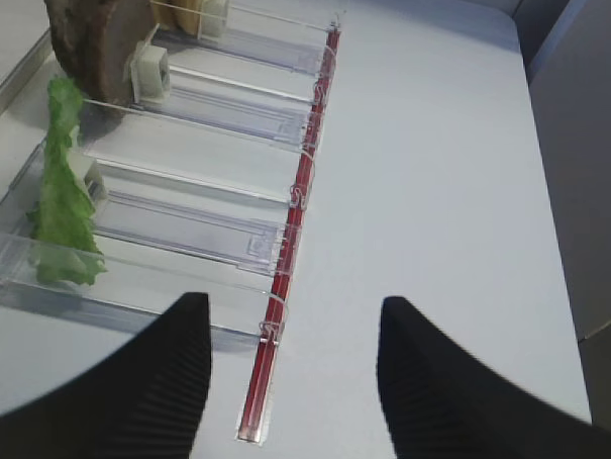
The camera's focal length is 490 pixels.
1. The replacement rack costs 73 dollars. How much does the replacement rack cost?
73 dollars
2. How far back from the lens is pixel (391,192)?
Roughly 38.5 cm
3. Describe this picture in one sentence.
Two dark gripper fingers hover over a white table holding a clear rack with a long red strip along its side, a frilly green leaf-like item and a brown object.
4. how far away is the table @ (430,184) from the camera in this shot
Roughly 39.7 cm
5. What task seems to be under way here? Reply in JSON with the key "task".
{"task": "picking up or placing items at a clear rack with a gripper"}
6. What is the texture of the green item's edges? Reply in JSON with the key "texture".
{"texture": "frilly"}
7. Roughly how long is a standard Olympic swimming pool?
50 metres
